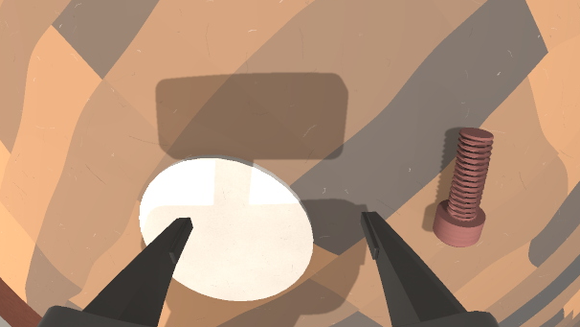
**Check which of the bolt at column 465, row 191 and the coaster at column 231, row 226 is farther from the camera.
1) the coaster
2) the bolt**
1

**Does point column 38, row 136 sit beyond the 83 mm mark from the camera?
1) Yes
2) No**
1

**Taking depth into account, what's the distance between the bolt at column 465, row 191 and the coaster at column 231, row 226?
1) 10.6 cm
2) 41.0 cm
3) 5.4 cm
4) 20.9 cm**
1

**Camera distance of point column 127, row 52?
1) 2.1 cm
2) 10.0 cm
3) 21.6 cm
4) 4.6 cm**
2

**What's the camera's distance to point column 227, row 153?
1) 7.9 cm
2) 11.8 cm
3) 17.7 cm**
2

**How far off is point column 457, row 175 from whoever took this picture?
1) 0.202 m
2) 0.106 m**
2

